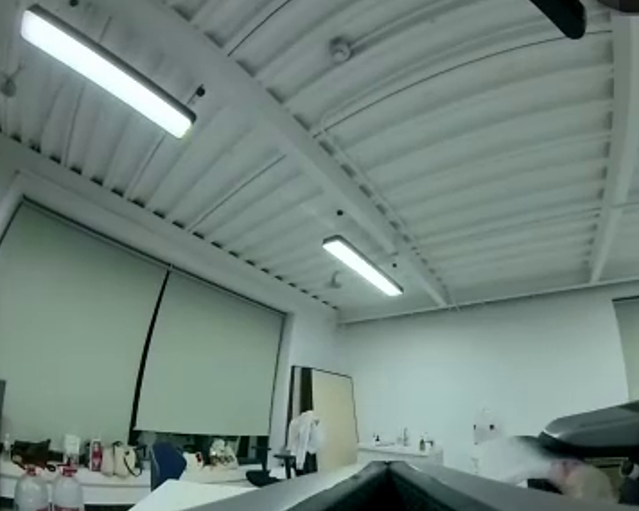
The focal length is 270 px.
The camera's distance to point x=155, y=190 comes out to 2.73 meters.
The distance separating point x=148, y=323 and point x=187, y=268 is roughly 0.80 meters.
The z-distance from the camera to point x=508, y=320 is 2.98 meters.
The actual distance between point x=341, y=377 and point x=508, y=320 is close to 2.74 meters.
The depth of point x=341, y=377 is 4.09 meters.
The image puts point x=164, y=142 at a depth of 2.21 meters.
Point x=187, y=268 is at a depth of 3.35 meters.
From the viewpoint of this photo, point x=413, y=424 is 3.12 meters away.
